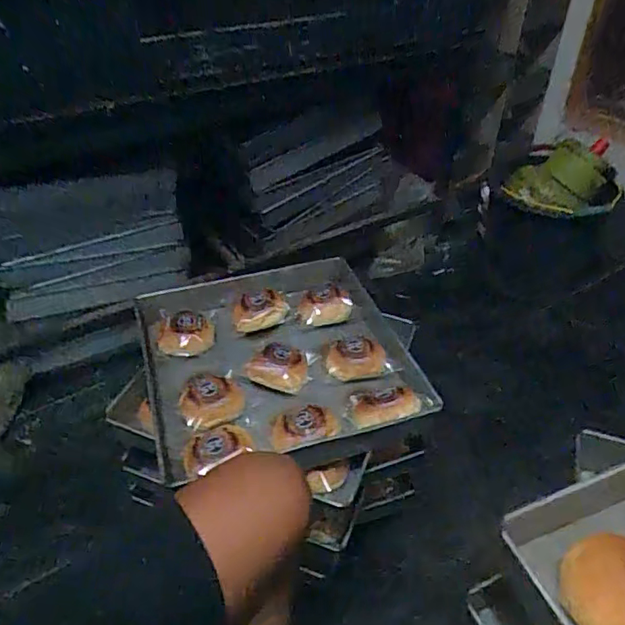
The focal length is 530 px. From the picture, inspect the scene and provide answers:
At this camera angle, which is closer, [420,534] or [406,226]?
[420,534]

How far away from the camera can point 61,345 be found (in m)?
1.263

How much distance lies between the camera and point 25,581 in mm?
1067

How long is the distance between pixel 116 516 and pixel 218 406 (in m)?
0.528

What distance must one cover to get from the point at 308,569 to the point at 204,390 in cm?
35.7

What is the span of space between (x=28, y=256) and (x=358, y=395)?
2.791ft

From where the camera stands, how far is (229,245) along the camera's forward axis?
4.778 feet

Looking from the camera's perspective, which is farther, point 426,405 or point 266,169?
point 266,169

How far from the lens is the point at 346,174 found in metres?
1.268

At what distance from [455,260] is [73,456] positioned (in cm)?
117.9

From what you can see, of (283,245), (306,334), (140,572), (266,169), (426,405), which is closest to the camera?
(426,405)

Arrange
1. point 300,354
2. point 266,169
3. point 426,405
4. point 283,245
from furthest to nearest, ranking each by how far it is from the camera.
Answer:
point 283,245 → point 266,169 → point 300,354 → point 426,405

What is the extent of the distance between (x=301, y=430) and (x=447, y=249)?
1.019 meters

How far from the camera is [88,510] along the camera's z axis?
1136 millimetres

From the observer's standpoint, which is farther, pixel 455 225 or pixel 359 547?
pixel 455 225

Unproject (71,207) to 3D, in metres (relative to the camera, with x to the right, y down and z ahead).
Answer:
(-0.545, -0.238, 1.214)

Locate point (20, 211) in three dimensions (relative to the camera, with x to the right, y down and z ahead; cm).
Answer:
(-64.0, -22.2, 117.7)

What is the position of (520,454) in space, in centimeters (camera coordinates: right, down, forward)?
(35.8, 24.4, 91.2)

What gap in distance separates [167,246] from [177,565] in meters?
0.686

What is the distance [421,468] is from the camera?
93.2cm

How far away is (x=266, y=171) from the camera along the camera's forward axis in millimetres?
1219

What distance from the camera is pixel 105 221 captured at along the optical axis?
1.217 m

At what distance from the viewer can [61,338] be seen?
1266 mm
